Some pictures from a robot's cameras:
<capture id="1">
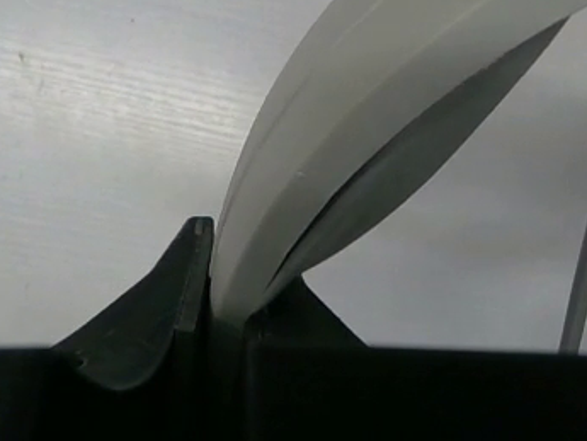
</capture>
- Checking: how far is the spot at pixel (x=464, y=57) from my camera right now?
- 6.9 cm
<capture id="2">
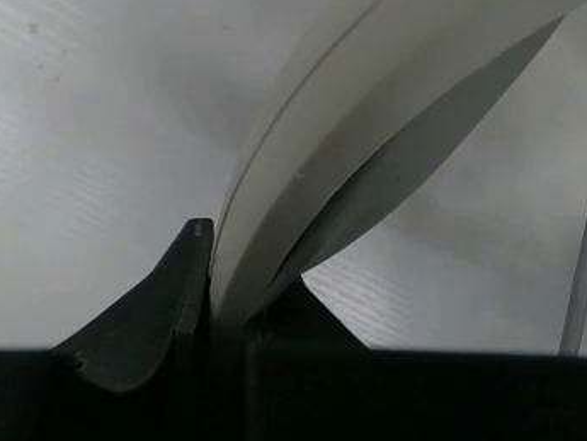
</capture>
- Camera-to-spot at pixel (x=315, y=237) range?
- 9.1 cm
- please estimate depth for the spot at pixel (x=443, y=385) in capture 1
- 3.4 cm
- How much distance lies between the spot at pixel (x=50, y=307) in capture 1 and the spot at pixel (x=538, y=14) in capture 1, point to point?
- 31.4 cm
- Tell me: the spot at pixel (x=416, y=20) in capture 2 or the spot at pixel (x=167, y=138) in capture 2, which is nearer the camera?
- The spot at pixel (x=416, y=20) in capture 2
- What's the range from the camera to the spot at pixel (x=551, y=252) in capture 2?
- 27.0 cm
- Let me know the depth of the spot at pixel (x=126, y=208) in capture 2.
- 22.9 cm
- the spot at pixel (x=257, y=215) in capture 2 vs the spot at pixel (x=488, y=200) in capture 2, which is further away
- The spot at pixel (x=488, y=200) in capture 2
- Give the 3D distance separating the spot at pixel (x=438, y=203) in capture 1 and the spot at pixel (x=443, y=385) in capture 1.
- 31.8 cm
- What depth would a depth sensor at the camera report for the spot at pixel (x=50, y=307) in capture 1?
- 33.6 cm
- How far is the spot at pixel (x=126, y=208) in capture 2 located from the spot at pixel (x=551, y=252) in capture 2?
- 16.6 cm
